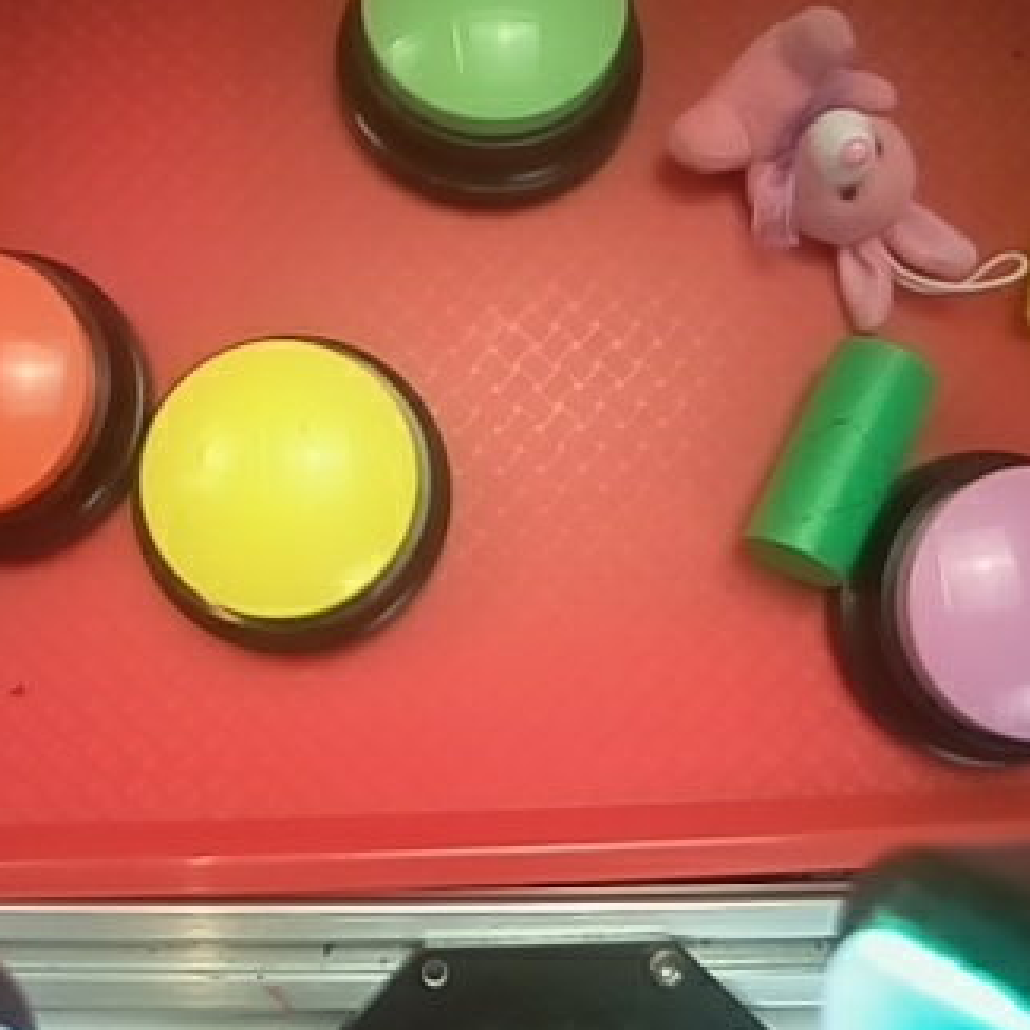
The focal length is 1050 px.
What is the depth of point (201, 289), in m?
0.303
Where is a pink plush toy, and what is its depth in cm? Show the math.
Pixel: (797, 122)
Opposite edges: (738, 59), (905, 286)
Span in the image = sqrt((905 - 738)**2 + (286 - 59)**2) = 282 px
Physical span ~ 7.9 cm
Distance = focal length * physical span / span in the image = 1050 * 7.9 / 282 = 29.4 cm
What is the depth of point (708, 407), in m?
0.301
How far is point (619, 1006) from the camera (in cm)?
27.8
